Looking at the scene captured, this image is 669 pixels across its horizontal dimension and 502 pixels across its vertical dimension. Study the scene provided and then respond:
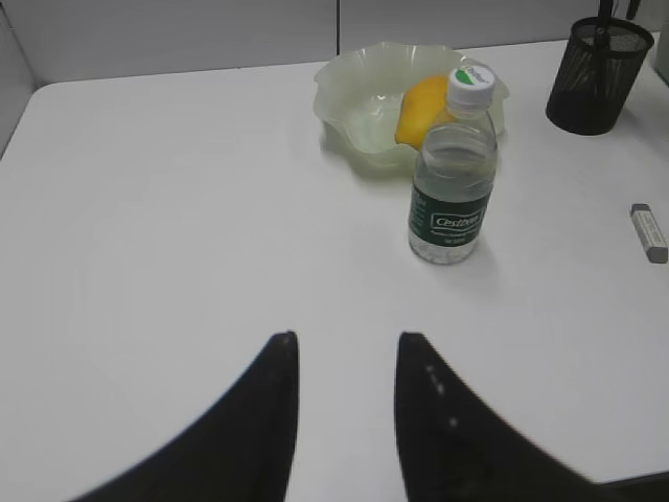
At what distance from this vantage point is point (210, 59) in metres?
0.68

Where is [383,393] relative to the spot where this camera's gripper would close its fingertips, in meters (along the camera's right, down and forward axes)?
(0.032, 0.080, 0.248)

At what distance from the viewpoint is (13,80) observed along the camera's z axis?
60.3 cm

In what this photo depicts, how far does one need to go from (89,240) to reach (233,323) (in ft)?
0.56

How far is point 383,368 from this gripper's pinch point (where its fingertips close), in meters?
0.27

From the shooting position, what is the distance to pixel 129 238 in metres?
0.48

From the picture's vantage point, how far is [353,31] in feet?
2.23

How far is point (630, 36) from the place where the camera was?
1.804 feet

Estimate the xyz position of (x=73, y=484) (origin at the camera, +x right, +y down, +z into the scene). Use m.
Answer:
(-0.166, 0.160, 0.329)

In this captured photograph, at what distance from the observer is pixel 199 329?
0.41 m

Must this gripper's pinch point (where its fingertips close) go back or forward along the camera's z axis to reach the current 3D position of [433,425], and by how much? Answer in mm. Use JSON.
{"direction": "back", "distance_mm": 39}

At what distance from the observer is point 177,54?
26.13 inches

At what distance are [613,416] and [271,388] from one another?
348mm

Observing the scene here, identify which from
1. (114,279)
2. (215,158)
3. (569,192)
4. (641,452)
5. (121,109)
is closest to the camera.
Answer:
(641,452)

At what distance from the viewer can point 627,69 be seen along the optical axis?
0.53 metres

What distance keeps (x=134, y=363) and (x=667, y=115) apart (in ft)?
2.04

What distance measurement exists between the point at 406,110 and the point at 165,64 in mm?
332

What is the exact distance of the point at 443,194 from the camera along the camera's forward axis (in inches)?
15.45

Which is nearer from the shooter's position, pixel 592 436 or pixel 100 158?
pixel 592 436

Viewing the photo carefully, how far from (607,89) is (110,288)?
0.52 meters

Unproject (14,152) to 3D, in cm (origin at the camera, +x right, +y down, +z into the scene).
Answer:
(-35.1, -8.8, 56.8)

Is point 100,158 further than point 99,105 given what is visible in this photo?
No

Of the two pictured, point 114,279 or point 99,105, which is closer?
point 114,279

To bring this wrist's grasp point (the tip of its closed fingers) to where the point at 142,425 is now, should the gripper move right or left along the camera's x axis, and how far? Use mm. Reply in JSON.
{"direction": "left", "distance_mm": 134}

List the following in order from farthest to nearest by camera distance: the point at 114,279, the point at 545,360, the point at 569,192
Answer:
the point at 569,192 → the point at 114,279 → the point at 545,360

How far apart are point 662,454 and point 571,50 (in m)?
0.40

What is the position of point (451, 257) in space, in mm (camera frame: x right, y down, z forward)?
(100, 22, 441)
